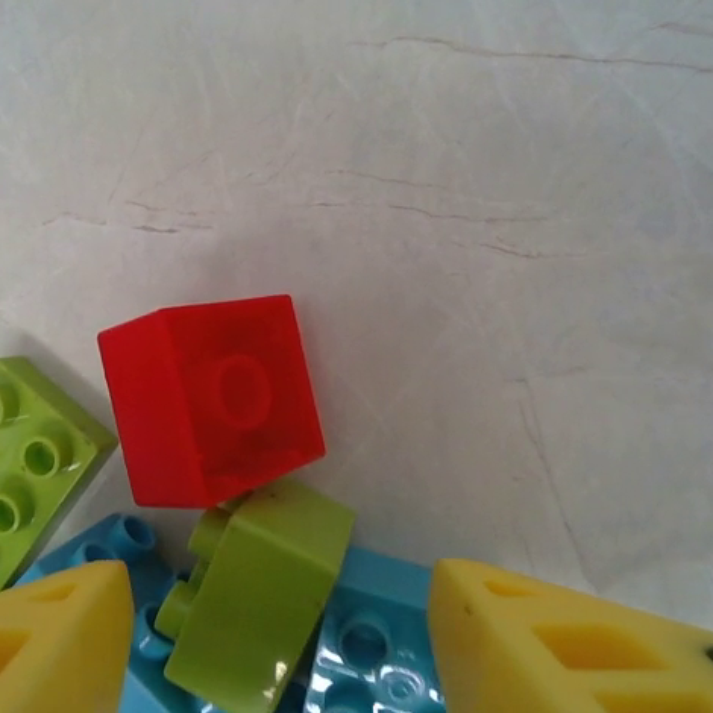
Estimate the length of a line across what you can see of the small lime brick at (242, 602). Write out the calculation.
Physical size: about 4.2 cm
Edge pixels: (198, 695), (301, 483)
Apparent size = sqrt((301 - 198)^2 + (695 - 483)^2) = 236 px
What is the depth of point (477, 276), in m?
0.115
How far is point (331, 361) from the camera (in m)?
0.122
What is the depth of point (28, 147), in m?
0.133
